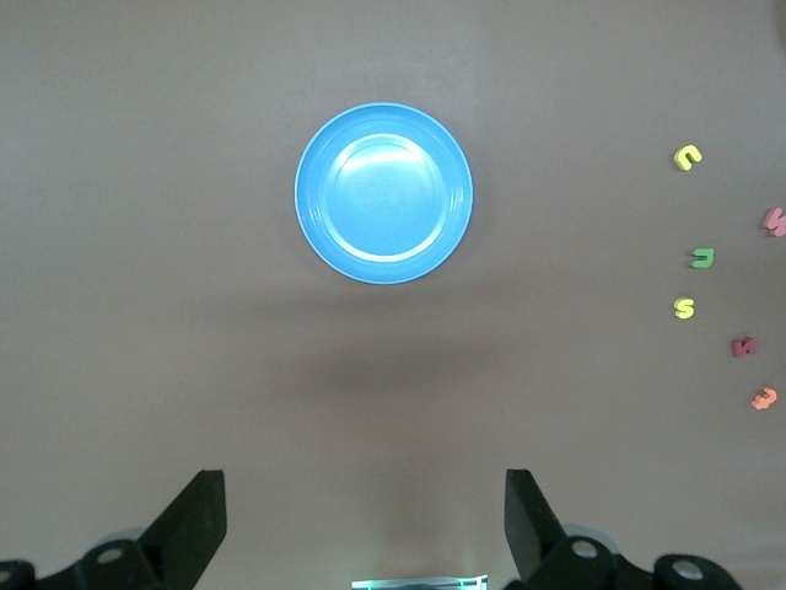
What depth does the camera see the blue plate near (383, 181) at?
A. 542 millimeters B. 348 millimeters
A. 542 millimeters
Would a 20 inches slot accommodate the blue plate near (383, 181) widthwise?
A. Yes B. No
A. Yes
